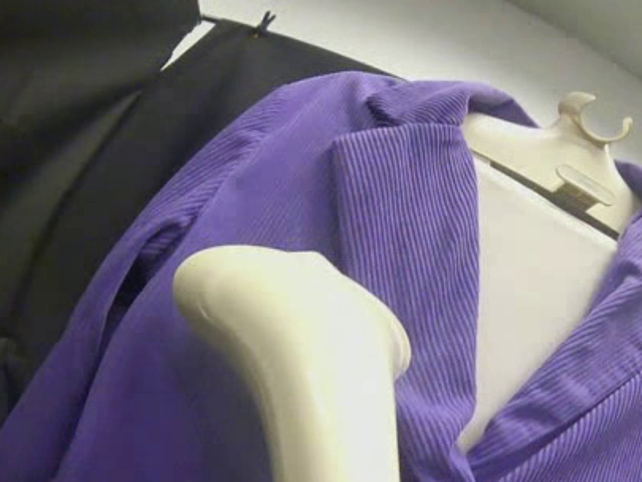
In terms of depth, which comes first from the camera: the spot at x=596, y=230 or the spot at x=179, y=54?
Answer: spot at x=596, y=230
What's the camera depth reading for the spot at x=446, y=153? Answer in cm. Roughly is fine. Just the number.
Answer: 31
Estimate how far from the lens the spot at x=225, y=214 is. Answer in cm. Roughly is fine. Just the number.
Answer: 27
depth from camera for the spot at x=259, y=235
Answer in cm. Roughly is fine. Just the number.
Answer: 27
